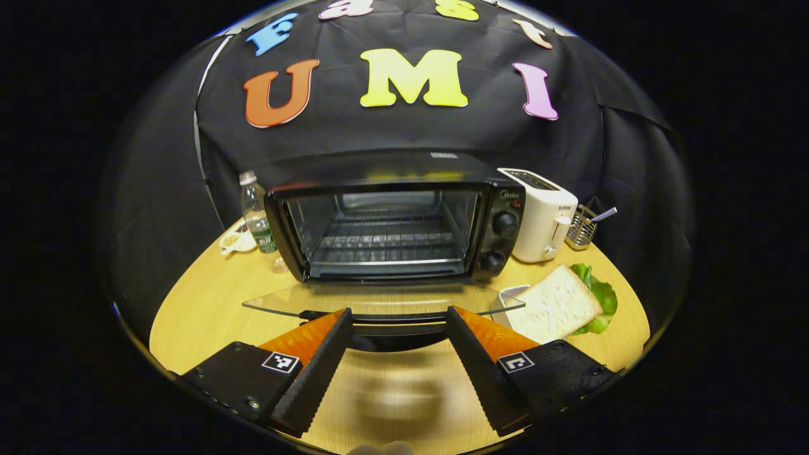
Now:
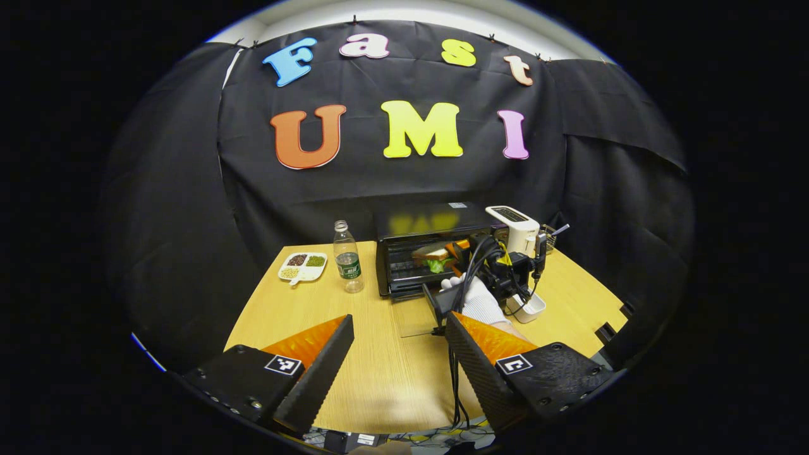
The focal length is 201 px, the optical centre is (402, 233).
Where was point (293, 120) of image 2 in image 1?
[264, 80]
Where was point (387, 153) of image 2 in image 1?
[364, 101]
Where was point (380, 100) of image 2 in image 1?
[360, 50]
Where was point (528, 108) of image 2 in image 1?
[551, 68]
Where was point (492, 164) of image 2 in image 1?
[508, 120]
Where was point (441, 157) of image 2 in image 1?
[437, 106]
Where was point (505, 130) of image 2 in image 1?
[524, 84]
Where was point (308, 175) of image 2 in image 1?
[275, 133]
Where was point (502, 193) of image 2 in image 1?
[523, 158]
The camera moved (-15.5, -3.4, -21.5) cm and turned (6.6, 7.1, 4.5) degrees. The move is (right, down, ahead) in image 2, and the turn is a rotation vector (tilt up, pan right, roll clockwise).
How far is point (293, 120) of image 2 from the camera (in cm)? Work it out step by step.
In image 1: (264, 80)
Lens distortion: too large to triangulate
Depth by eye ≈ 58.9 cm
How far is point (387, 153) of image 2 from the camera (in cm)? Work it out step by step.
In image 1: (364, 101)
Lens distortion: too large to triangulate
Depth by eye ≈ 74.3 cm
